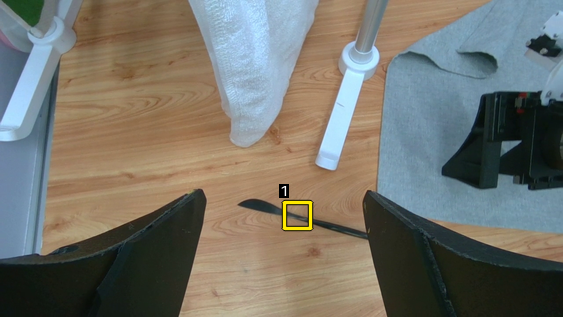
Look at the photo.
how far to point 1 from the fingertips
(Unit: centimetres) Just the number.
23.6
